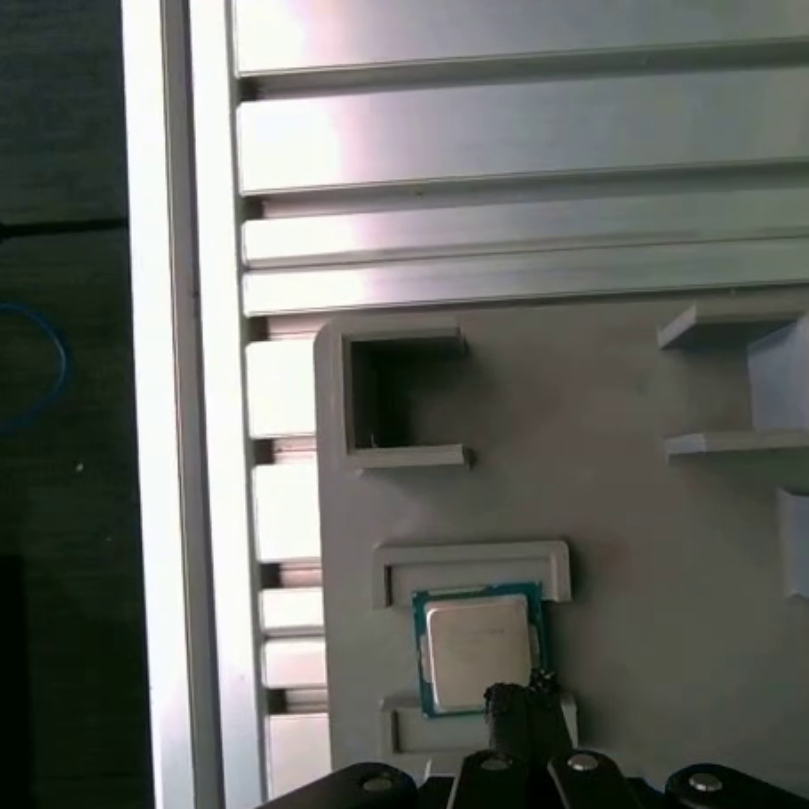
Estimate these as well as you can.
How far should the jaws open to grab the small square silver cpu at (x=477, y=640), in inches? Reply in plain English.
Width-wise, the small square silver cpu at (x=477, y=640) comes in at 1.3 inches.
